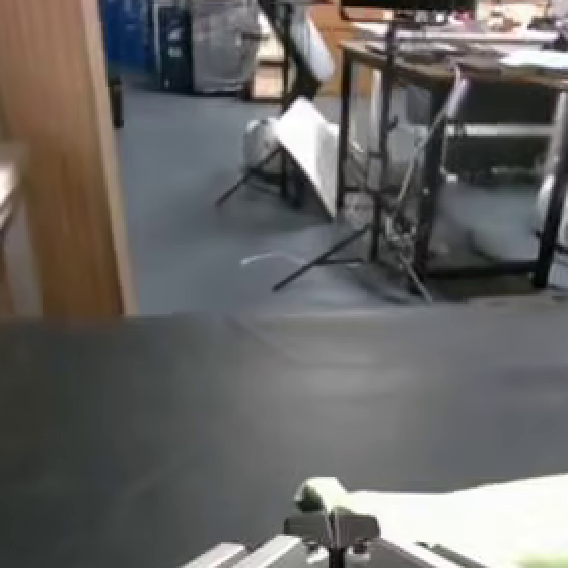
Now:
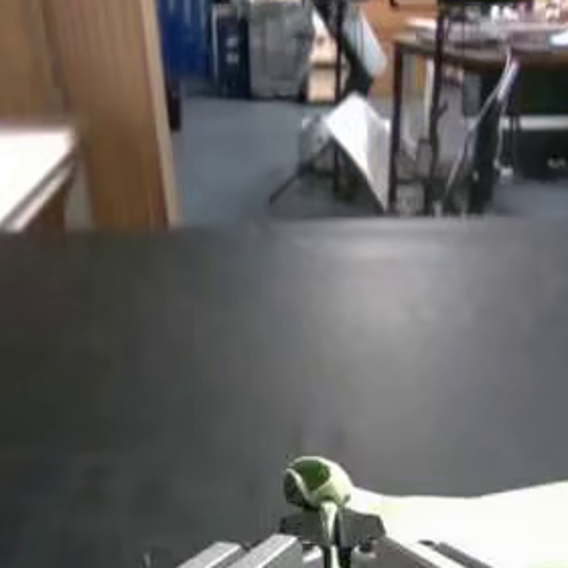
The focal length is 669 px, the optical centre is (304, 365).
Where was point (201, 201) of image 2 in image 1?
[146, 203]
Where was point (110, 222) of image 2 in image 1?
[54, 260]
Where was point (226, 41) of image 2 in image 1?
[168, 34]
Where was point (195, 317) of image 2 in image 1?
[164, 454]
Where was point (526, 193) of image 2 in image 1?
[472, 202]
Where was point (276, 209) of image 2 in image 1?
[224, 215]
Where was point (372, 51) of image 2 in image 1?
[319, 55]
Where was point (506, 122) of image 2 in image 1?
[451, 130]
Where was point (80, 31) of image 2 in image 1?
[18, 54]
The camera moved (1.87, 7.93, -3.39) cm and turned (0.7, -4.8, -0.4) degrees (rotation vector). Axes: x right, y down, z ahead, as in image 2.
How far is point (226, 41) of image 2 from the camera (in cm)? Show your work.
In image 1: (168, 34)
Lens distortion: small
With the camera's turn undone = (168, 34) rotated by (-0.7, 4.8, 0.4) degrees = (228, 48)
Disparity in y = 48 - 41 = 7 px, too small to triangulate
Estimated depth ≈ 639.7 cm
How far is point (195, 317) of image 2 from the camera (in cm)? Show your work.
In image 1: (164, 454)
Lens distortion: small
With the camera's turn undone = (164, 454) rotated by (-0.7, 4.8, 0.4) degrees = (221, 460)
Disparity in y = 460 - 317 = 143 px
Pixels from centre = 460 - 365 = 95 px
Depth = (focal length · move down - pixels from centre · move ahead) / disparity = (669 · 7.93 - 95 · (-3.39)) / 143 = (5305.17 - (-322.05)) / 143 = 5627.22 / 143 = 39.4 cm
